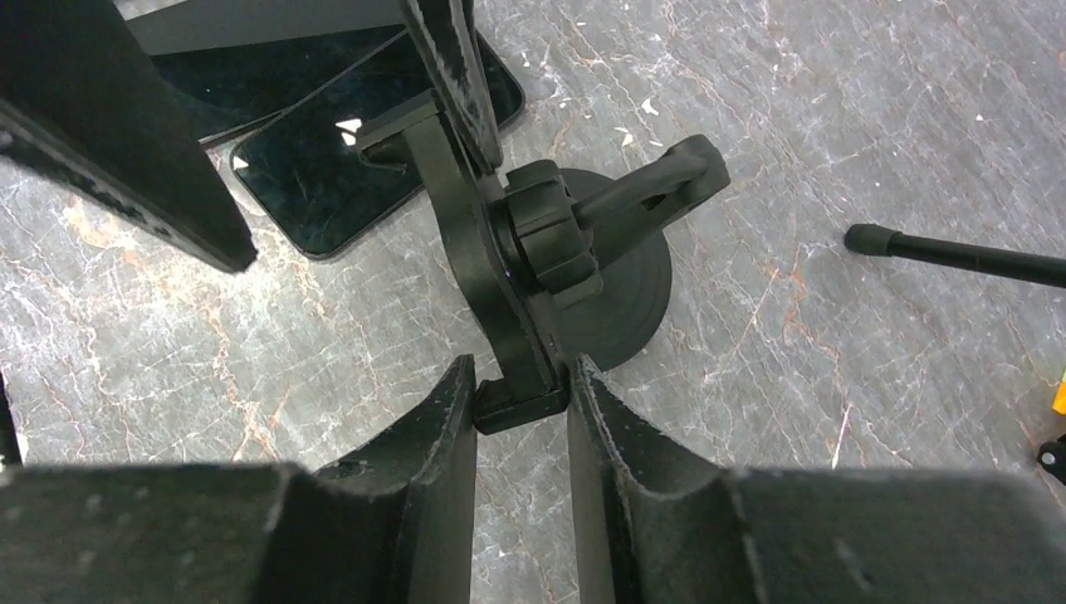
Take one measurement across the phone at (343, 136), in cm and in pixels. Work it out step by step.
Real size ≈ 7.2 cm
Endpoints: (315, 94), (393, 210)
Size in the image = √((393 - 315)² + (210 - 94)²) = 140 px
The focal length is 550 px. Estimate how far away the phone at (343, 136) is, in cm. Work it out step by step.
Distance = focal length · real size / size in the image = 550 · 7.2 / 140 = 28.3 cm
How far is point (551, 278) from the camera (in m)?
0.120
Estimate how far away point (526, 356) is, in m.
0.121
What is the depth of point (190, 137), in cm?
12.1
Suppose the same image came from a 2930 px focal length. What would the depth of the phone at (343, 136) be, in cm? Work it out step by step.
Distance = focal length · real size / size in the image = 2930 · 7.2 / 140 = 150.7 cm
